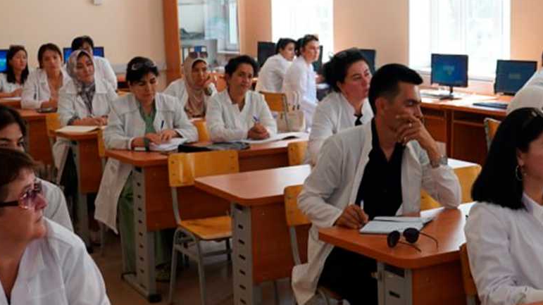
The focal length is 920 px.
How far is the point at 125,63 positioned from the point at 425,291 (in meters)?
8.63

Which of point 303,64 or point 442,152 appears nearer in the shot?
point 442,152

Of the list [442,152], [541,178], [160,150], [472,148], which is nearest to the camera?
[541,178]

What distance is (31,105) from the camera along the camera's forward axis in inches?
325

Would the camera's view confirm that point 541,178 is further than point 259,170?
No

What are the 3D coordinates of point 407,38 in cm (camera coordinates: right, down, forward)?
(135, -113, 903)

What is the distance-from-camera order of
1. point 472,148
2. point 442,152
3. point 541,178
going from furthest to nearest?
point 472,148, point 442,152, point 541,178

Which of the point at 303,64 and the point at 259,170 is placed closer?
the point at 259,170

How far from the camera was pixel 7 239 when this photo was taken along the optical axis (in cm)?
216

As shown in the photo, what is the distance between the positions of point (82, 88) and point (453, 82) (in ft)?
10.7

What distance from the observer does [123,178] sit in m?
5.39

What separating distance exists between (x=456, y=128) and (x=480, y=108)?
560mm

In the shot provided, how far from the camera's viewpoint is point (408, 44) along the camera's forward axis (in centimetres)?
903

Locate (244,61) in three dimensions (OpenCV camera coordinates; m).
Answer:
(-0.17, -0.61, 6.19)

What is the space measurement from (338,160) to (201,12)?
7.92m

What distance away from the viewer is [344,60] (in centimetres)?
476

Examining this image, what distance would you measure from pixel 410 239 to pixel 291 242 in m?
1.08

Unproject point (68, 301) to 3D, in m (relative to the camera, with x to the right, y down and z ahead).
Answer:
(-0.47, 0.35, 2.21)

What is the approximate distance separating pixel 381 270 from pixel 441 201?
2.25 ft

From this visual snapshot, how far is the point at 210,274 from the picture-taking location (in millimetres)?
5478

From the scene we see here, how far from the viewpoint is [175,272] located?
5.06 metres

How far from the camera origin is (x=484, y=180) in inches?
110

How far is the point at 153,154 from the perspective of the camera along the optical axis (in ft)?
17.1
